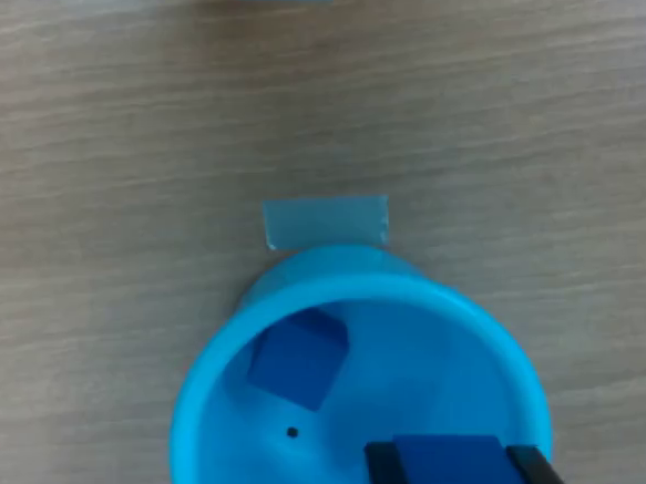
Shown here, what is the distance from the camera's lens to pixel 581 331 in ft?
0.83

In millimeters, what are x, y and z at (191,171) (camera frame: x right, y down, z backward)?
(-45, -24, -233)

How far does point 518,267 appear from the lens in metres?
0.25

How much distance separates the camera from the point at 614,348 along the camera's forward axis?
25.5 centimetres

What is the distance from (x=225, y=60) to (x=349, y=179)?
5.8 centimetres

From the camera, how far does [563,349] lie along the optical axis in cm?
25.4

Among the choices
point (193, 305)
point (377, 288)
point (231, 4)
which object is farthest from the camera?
point (193, 305)

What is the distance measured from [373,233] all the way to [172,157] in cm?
7.5

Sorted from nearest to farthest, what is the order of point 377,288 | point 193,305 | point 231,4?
point 377,288, point 231,4, point 193,305

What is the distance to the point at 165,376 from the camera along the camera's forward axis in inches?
9.80

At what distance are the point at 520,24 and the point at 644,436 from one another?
16.2 centimetres

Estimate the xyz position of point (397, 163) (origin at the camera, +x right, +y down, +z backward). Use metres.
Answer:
(0.026, -0.027, -0.236)

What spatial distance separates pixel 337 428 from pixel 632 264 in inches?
4.82

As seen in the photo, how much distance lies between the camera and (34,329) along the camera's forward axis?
0.797ft

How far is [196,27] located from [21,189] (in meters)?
0.08

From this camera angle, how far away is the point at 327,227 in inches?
9.43

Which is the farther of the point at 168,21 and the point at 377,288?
the point at 168,21

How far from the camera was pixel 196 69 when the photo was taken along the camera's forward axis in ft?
0.74

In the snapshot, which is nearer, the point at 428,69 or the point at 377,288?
the point at 377,288

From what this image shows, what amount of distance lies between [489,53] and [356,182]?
0.06 metres

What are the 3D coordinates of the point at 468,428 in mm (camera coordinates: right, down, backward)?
(46, 60, -217)

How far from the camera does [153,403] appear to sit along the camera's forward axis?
251 millimetres

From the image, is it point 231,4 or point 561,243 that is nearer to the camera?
point 231,4
